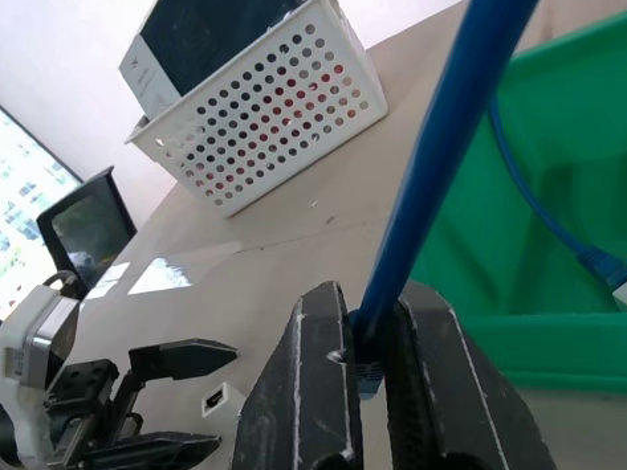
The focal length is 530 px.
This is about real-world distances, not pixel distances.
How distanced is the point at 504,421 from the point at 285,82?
48.1 cm

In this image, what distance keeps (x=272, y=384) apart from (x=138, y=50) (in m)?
0.604

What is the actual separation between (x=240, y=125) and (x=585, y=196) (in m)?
0.356

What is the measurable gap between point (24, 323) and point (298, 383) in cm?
25.0

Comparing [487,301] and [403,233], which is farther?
[487,301]

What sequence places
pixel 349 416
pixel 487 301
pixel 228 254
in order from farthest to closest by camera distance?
1. pixel 228 254
2. pixel 487 301
3. pixel 349 416

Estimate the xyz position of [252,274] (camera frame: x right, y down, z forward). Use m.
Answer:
(-0.053, 0.035, 0.453)

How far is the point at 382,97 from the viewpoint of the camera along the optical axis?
51.6 cm

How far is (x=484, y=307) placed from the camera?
0.232m

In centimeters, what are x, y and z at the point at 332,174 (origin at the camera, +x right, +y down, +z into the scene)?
(1.8, -5.8, 50.4)

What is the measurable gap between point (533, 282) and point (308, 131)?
0.332 metres

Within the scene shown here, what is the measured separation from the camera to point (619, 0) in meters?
0.387

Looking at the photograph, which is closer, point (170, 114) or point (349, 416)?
point (349, 416)

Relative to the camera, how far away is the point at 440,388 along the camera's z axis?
6.5cm

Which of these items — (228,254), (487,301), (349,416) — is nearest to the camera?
(349,416)

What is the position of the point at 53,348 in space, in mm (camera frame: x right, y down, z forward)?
(-136, 60, 271)

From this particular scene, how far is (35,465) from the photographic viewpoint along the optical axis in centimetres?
27.9

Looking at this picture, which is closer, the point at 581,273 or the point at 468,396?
the point at 468,396

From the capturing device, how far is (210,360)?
357 mm

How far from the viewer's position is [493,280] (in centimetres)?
24.1

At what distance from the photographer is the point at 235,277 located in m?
0.472

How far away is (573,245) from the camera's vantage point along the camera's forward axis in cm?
24.0

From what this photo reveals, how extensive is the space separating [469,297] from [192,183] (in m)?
0.411
